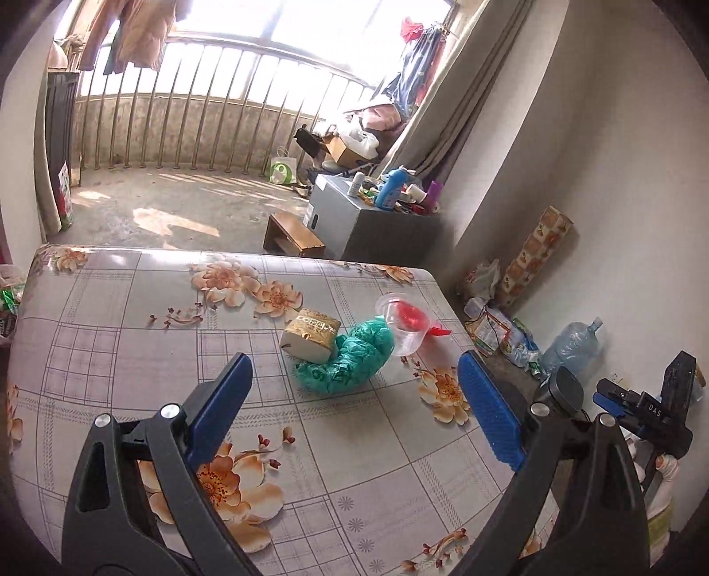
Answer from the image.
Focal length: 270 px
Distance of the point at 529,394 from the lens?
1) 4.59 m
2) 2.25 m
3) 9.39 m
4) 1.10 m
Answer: 4
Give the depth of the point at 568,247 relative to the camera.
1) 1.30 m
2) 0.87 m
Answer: 1
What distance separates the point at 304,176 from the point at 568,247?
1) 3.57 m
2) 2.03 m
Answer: 2
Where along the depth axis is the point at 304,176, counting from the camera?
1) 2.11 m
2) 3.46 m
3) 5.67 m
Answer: 1
